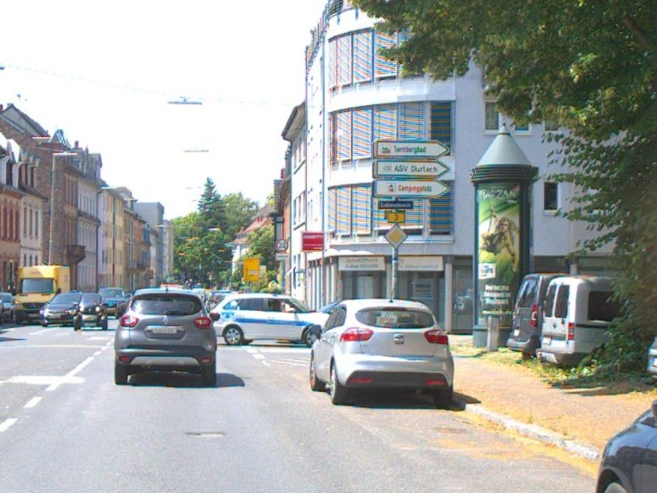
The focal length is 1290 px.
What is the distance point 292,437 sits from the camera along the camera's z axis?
14052 mm

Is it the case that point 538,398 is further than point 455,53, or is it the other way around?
point 455,53

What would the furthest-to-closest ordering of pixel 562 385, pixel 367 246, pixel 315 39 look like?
1. pixel 315 39
2. pixel 367 246
3. pixel 562 385

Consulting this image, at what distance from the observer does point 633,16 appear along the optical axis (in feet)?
80.6

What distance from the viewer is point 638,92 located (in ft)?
65.1

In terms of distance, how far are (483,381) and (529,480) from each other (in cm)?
1115

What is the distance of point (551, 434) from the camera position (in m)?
14.3

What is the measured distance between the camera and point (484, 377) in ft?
75.4

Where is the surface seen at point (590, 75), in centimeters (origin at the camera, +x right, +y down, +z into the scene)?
(463, -289, 2358)

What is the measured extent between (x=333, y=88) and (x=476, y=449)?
3880 centimetres

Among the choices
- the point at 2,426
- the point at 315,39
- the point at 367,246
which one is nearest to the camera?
the point at 2,426

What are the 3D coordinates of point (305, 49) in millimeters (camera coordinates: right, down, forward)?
(-1127, -9210, 63859)

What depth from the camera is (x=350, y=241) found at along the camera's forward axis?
49.9 metres

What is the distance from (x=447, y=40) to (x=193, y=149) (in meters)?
47.9

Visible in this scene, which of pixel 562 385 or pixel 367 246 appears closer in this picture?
pixel 562 385

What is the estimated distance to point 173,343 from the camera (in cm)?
2099

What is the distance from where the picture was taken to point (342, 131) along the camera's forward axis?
50165 millimetres

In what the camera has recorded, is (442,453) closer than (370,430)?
Yes

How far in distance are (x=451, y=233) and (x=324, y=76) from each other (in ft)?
31.6

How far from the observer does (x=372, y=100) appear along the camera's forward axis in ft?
160

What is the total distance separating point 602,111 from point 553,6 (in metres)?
2.21

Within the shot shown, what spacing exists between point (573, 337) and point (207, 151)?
46977mm

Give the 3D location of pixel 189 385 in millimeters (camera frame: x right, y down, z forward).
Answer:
(-2334, 2234, 21541)
